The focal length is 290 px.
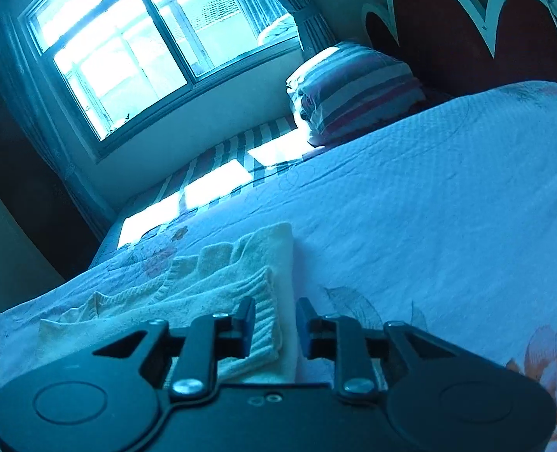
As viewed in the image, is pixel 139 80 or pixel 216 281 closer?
pixel 216 281

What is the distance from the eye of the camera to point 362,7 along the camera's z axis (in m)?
1.248

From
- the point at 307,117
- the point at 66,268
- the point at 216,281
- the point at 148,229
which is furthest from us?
the point at 66,268

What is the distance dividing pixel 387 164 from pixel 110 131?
2.097 m

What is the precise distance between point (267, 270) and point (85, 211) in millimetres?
2060

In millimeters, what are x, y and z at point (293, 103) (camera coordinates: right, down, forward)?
(80, -632, 1408)

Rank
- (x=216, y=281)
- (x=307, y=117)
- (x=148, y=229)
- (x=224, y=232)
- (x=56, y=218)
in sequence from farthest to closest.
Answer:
1. (x=56, y=218)
2. (x=148, y=229)
3. (x=307, y=117)
4. (x=224, y=232)
5. (x=216, y=281)

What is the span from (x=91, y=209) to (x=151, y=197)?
0.545 m

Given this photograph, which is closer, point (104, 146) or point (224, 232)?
point (224, 232)

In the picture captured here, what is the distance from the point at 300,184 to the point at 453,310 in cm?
23.0

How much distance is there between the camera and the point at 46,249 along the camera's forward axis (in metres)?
2.017

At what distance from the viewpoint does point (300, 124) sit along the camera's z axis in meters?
1.257

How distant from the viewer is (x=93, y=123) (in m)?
1.694

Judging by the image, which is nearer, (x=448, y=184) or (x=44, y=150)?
(x=448, y=184)

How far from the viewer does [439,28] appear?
779 millimetres

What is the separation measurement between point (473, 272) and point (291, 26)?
2.130 m

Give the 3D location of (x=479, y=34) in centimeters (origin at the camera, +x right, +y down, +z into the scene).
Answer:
(63.4, -61.5, 59.6)

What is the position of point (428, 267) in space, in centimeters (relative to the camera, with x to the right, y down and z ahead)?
(10.1, 2.7, 17.5)

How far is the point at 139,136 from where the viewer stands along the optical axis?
1.705m

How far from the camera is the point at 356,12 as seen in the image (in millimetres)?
1338

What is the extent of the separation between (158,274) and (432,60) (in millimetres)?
1269

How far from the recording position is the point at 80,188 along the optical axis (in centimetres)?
167.6

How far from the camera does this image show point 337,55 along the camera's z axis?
1105mm
